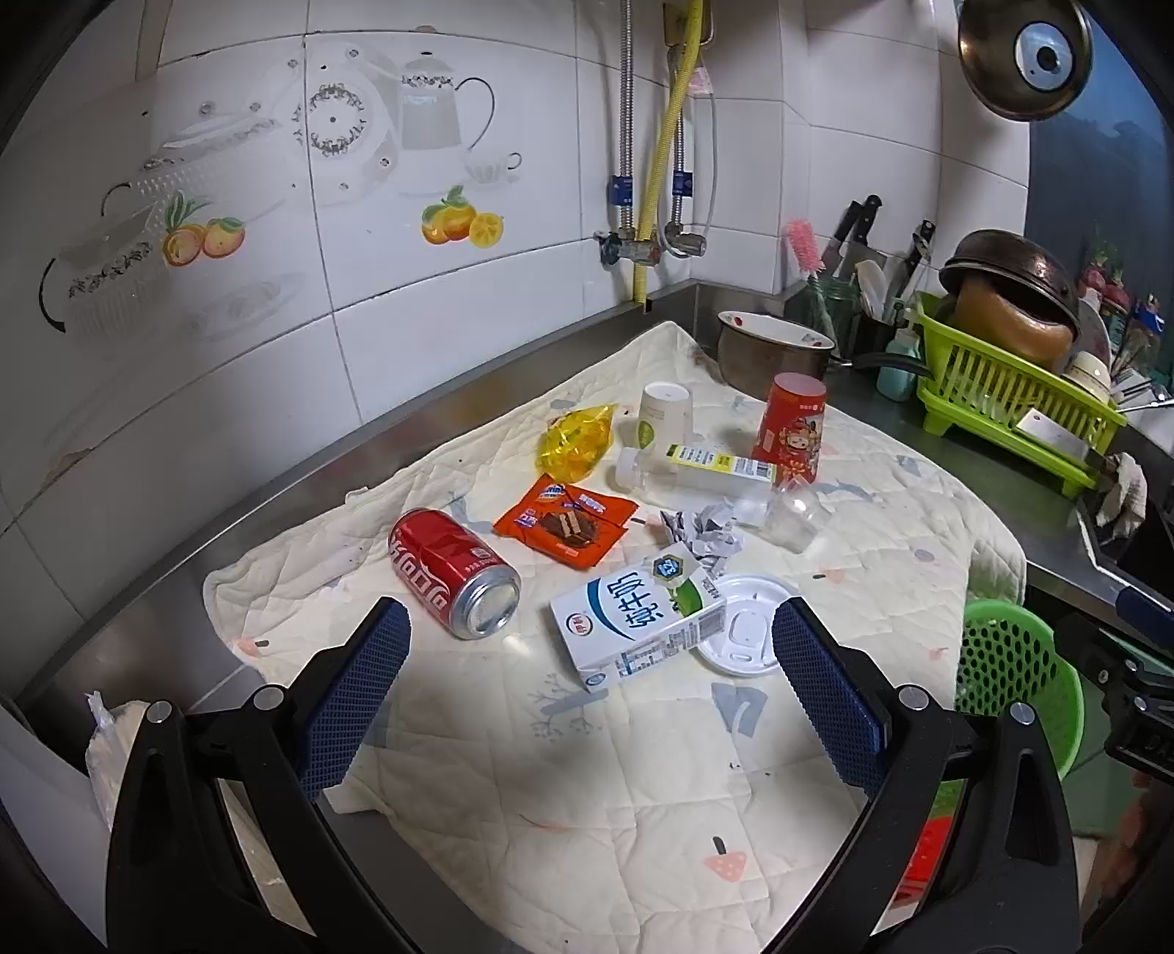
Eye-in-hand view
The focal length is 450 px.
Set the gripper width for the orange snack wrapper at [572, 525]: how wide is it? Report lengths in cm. 9.9 centimeters
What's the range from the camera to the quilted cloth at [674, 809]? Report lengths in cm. 21.9 centimeters
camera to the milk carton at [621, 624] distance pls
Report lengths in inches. 11.2 inches
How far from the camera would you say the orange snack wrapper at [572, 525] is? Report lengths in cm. 39.8 centimeters
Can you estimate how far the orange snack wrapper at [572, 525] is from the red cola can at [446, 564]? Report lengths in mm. 127 millimeters
